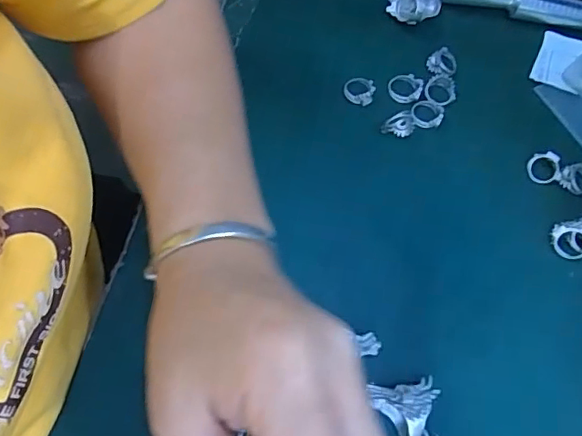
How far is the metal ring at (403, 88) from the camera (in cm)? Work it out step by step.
Opposite edges: (387, 87), (423, 87)
True size ~ 2.6 cm
Apparent size = 423 - 387 = 36 px
Focal length ~ 520 px
Depth = focal length * true size / apparent size = 520 * 2.6 / 36 = 37.6 cm
